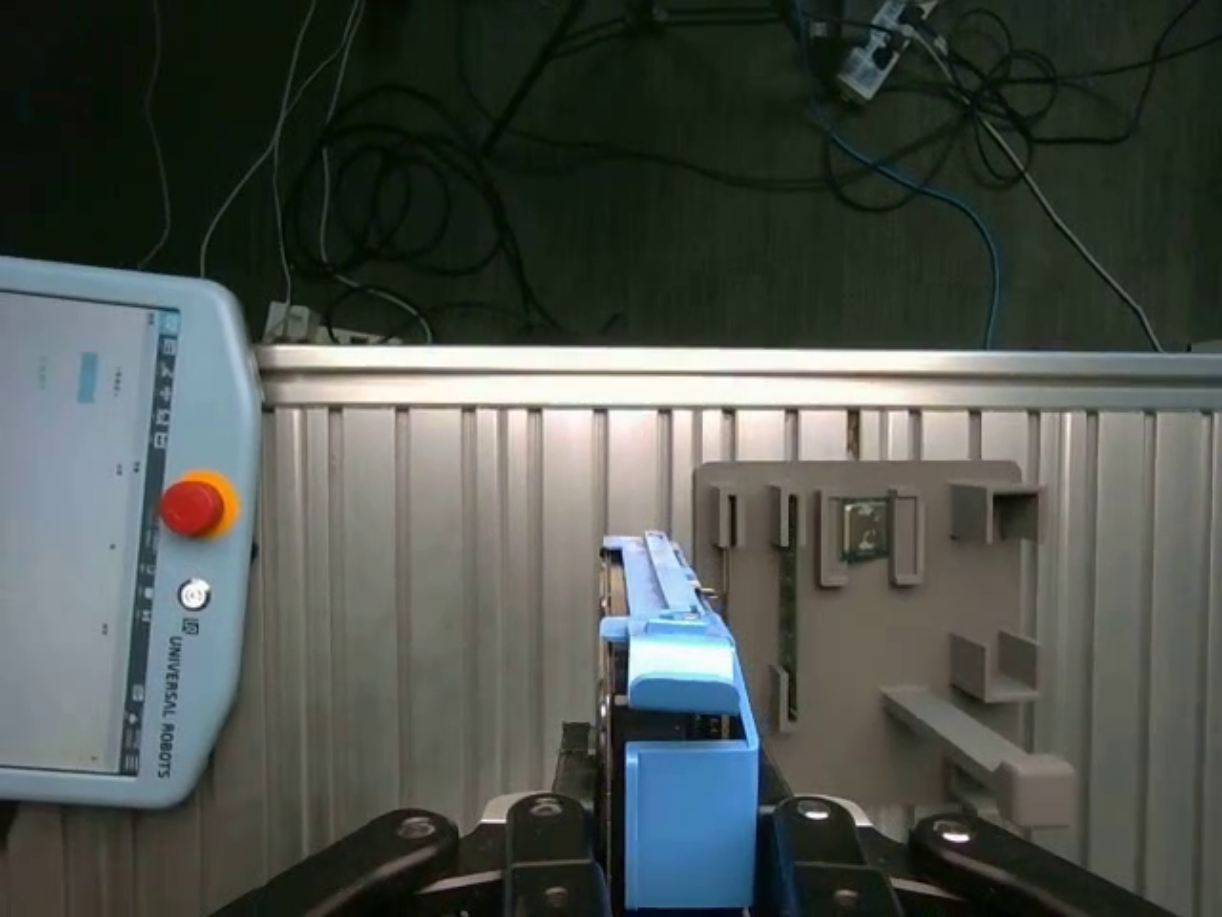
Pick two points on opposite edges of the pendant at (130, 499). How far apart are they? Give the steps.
Actual span ≈ 29.4 cm
Endpoints: (130, 272), (130, 807)
Span in the image = 807 - 272 = 535 px
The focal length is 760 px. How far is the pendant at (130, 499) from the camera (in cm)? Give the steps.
Depth = focal length · actual span / span in the image = 760 · 29.4 / 535 = 41.8 cm
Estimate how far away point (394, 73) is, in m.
1.209
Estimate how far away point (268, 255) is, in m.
1.203
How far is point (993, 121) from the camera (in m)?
1.267
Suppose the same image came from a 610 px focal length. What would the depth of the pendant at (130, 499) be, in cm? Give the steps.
Depth = focal length · actual span / span in the image = 610 · 29.4 / 535 = 33.5 cm
